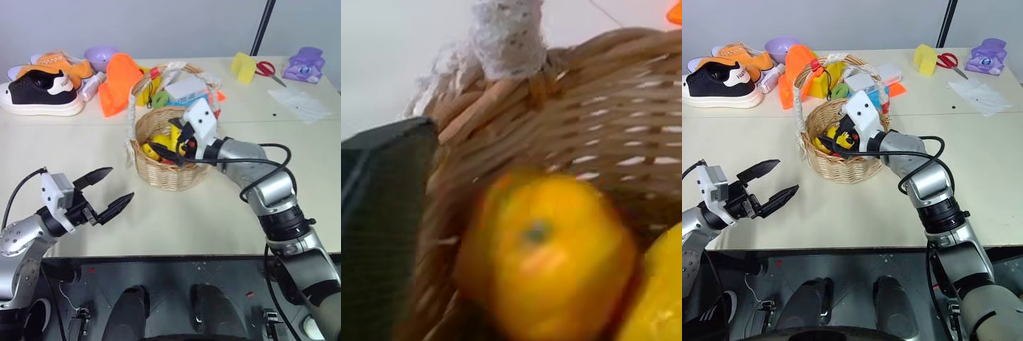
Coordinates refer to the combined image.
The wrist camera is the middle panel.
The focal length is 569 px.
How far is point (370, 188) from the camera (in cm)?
7.1
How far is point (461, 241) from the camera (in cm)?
16.6
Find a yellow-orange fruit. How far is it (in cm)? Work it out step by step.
Pixel: (543, 264)
Edge pixels: (507, 337), (585, 182)
Span in the image = sqrt((585 - 507)^2 + (337 - 182)^2) = 174 px
True span ≈ 5.0 cm
Distance = focal length * true span / span in the image = 569 * 5.0 / 174 = 16.4 cm
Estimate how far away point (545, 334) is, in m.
0.160
